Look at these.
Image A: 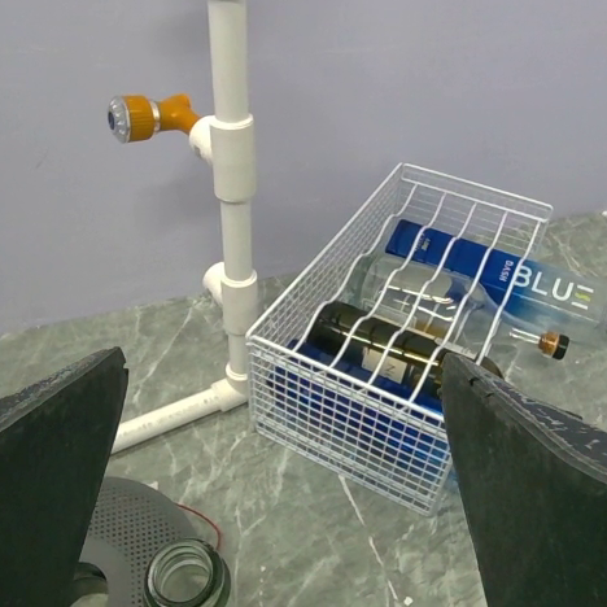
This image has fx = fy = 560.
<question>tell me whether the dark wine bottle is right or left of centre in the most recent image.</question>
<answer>right</answer>
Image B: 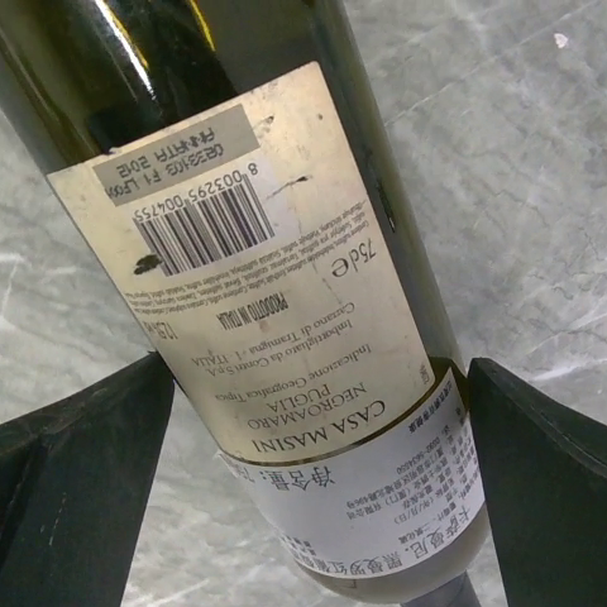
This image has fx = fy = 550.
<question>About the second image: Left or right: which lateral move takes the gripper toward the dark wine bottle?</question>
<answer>left</answer>
